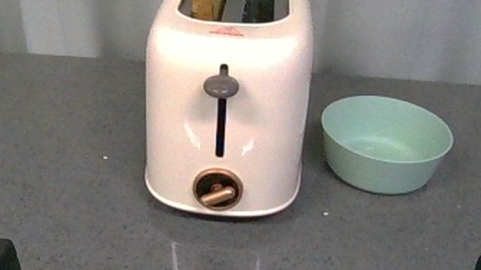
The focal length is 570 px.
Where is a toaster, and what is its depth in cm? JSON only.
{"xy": [228, 79], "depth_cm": 39.0}
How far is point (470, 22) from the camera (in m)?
0.689
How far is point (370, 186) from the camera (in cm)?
51.1
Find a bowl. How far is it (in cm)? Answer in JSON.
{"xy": [387, 143], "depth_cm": 58.9}
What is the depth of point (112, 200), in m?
0.505
